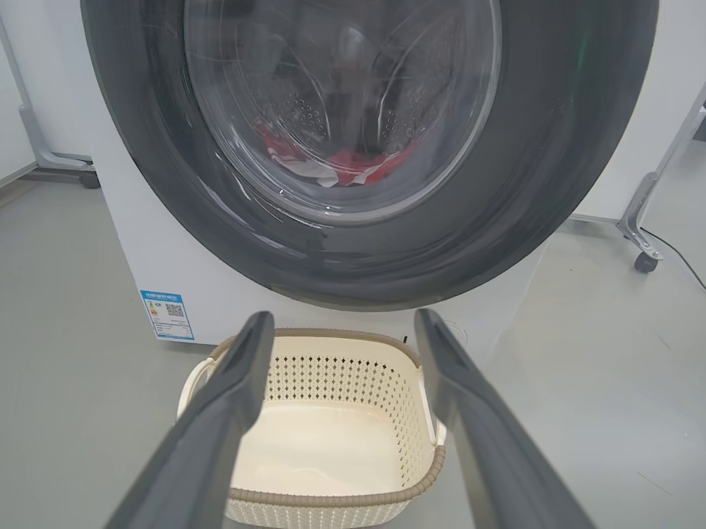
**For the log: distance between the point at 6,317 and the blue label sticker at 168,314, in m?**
0.348 meters

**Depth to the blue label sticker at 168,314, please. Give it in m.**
0.534 meters

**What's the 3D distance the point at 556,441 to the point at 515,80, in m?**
0.495 meters

